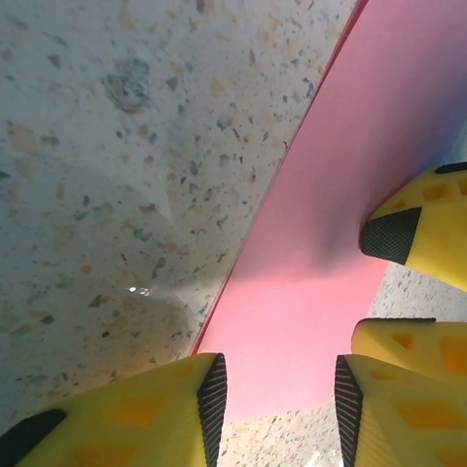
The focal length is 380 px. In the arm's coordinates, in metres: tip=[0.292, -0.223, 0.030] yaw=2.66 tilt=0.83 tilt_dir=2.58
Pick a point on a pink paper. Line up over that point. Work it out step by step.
Pink paper: pixel (414, 62)
Going straight down, the gripper lands at: (224, 329)
Offset right in the picture ≈ 0.086 m
Offset up in the picture ≈ 0.061 m
Picture right, in the arm's axes = (cos(yaw), sin(yaw)) = (cos(2.66), sin(2.66)) = (-0.886, 0.463)
Picture up, in the arm's axes = (-sin(yaw), cos(yaw)) = (-0.463, -0.886)
Move = offset right × picture right + offset up × picture up = 0.086 × (-0.886, 0.463) + 0.061 × (-0.463, -0.886) = (-0.104, -0.014) m
Goal = tip + move = (0.292, -0.223) + (-0.104, -0.014) = (0.188, -0.237) m
Distance to move = √((-0.104)² + (-0.014)²) = 0.105 m
Lined up to begin with (within 0.02 m)? 0.105 ≥ 0.02, so no
